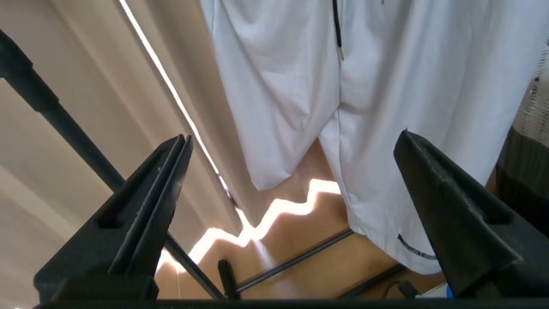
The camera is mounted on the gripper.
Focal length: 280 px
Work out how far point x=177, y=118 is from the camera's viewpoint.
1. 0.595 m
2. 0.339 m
1.
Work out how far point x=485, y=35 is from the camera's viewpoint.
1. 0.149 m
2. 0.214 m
2.
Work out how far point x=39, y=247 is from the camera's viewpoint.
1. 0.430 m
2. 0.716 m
2.
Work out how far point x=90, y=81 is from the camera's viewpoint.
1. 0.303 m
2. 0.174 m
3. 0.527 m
3.
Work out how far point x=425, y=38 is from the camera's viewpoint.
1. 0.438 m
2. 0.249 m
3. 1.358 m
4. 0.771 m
2.
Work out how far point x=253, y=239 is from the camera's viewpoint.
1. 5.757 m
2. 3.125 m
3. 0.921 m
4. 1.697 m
3.
